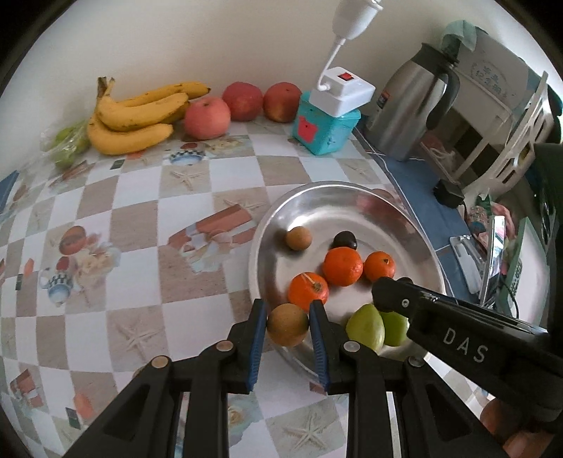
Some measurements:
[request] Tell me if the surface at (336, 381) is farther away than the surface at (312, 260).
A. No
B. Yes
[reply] A
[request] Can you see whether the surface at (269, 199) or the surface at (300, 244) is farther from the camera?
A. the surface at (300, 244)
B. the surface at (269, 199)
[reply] B
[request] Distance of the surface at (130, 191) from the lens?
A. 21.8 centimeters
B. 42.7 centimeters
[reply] A
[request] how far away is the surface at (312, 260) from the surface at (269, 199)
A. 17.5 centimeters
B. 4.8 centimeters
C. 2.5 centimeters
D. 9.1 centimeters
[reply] D
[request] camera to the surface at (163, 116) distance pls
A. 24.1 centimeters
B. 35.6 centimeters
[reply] A
